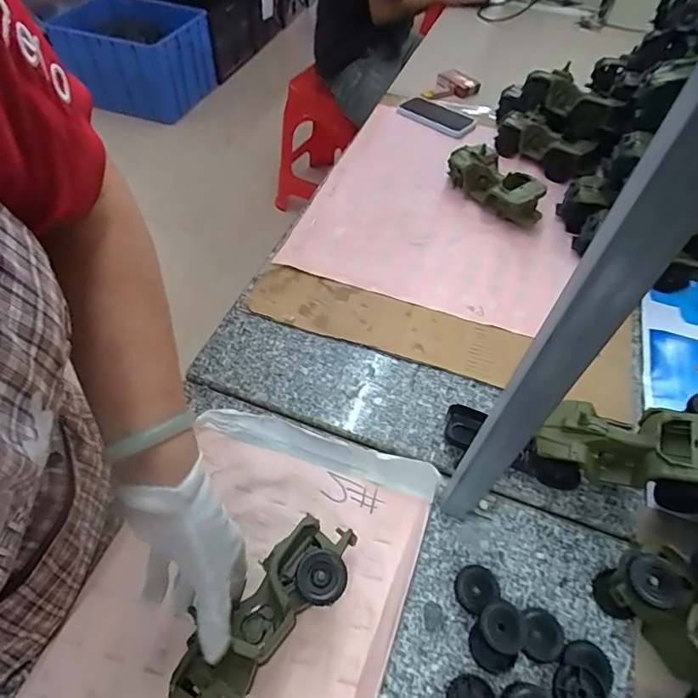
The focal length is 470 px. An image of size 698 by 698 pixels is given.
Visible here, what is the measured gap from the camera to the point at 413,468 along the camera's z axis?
52.1 cm

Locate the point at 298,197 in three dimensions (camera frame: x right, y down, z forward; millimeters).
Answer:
(-212, -637, 1989)

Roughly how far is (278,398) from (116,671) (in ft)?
1.012

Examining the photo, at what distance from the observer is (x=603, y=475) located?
51.5 centimetres

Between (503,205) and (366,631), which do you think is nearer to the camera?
(366,631)

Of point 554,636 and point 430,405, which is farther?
point 430,405

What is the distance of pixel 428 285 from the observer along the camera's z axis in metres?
0.720

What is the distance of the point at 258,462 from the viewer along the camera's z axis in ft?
1.786

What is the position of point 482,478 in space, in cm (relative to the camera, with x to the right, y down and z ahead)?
(12.4, 12.0, 44.0)

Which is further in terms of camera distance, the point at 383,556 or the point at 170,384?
the point at 383,556

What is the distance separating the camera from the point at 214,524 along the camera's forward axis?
1.116 feet

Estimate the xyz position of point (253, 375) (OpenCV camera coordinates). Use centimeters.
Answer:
(-12.4, 3.5, 61.5)

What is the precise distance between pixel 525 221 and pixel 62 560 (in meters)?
0.777

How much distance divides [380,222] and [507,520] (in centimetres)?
51.2

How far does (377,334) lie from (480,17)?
1531 millimetres

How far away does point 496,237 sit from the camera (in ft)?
2.695

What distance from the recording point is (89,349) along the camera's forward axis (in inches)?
12.43

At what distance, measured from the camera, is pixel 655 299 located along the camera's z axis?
2.480 feet

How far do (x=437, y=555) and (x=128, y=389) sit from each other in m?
0.355

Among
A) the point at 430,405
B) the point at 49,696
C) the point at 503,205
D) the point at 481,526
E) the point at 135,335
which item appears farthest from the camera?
the point at 503,205

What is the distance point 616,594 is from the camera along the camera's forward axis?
17.44 inches

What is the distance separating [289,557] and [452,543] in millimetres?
183

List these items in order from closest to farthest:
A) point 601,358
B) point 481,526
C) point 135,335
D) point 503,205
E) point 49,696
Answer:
point 135,335, point 49,696, point 481,526, point 601,358, point 503,205
